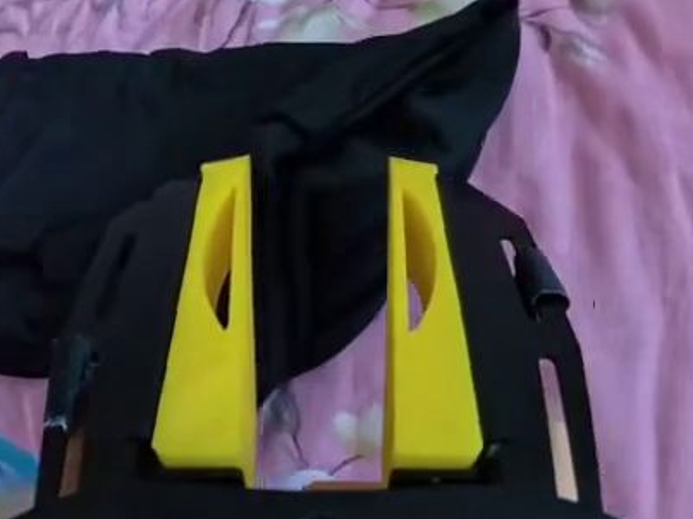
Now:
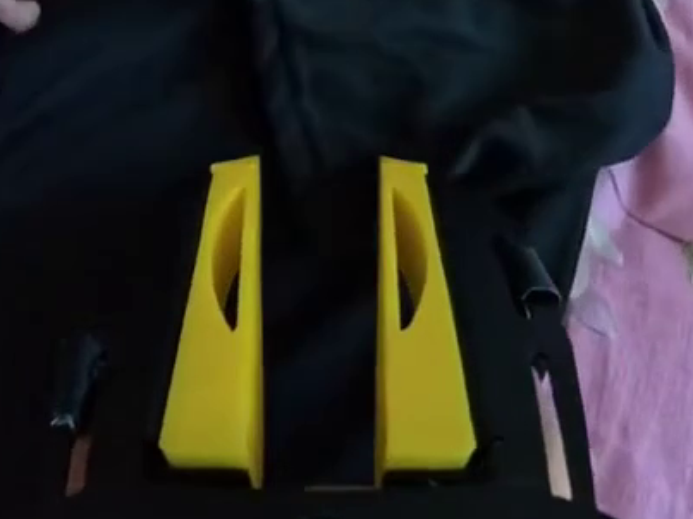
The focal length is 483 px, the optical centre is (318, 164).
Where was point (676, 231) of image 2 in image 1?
[399, 1]
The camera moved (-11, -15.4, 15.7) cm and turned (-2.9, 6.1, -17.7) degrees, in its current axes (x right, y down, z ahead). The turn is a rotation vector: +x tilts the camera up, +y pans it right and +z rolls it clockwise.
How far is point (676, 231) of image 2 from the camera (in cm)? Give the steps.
Match in image 1: (399, 1)
Lens distortion: too large to triangulate
Depth by eye ≈ 19.4 cm
